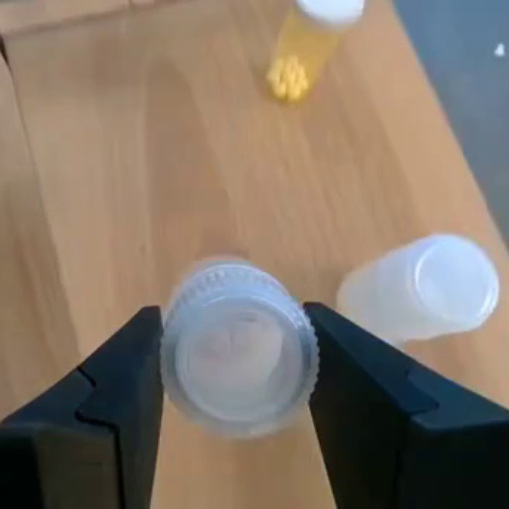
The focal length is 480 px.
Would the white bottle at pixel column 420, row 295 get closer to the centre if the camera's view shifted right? yes
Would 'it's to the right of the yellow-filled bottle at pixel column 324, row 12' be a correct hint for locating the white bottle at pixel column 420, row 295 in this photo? yes
